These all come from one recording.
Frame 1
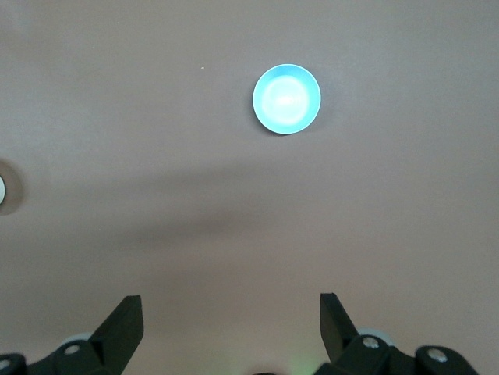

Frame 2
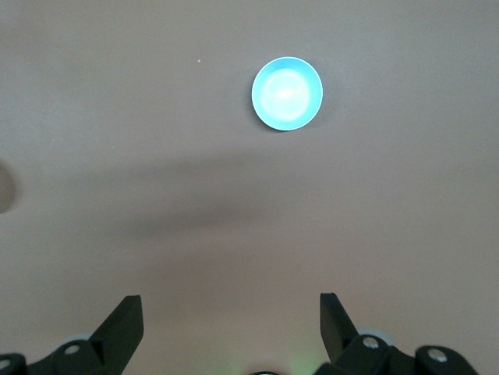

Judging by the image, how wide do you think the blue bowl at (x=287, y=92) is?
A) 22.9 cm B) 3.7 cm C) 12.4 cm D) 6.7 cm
C) 12.4 cm
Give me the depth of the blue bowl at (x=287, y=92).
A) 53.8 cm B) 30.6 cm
A) 53.8 cm
